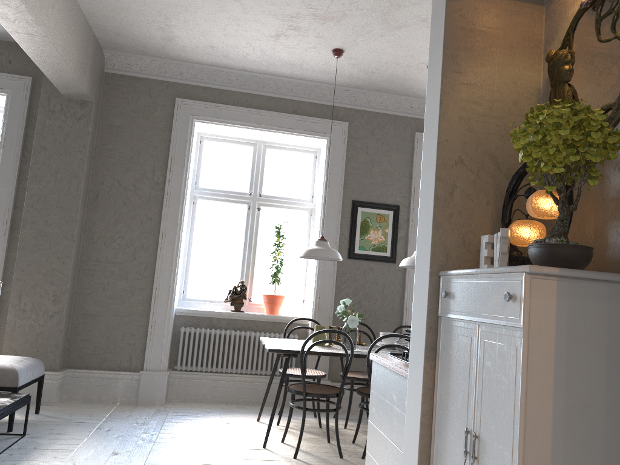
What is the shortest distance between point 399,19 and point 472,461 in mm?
3392

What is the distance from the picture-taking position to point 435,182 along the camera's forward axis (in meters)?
2.18

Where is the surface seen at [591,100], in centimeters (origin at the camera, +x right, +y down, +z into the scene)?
(95, -49, 197)

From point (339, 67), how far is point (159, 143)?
6.27 feet

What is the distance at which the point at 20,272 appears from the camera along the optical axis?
4.76 meters

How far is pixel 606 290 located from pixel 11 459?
11.4 ft

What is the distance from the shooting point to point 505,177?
2.24m

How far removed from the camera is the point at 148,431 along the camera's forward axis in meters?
4.14

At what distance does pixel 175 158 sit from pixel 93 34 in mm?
1284

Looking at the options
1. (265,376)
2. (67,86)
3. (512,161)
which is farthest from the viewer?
(265,376)

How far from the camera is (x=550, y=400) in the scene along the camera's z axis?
149 cm

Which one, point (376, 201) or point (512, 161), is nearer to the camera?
point (512, 161)

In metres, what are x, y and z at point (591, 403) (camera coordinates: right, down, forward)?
(0.73, 0.48, 1.51)

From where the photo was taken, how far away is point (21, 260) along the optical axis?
477 centimetres

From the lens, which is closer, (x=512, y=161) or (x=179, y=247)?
(x=512, y=161)

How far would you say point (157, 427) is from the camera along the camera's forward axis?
4263mm

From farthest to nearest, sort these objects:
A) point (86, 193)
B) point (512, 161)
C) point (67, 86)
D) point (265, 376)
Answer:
point (265, 376)
point (86, 193)
point (67, 86)
point (512, 161)

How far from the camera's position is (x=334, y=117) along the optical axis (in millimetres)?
5665

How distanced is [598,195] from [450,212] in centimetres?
54

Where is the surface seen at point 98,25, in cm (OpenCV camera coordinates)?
(-203, -179, 464)

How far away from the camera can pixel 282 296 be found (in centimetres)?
553

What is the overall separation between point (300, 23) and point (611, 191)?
3.18 m
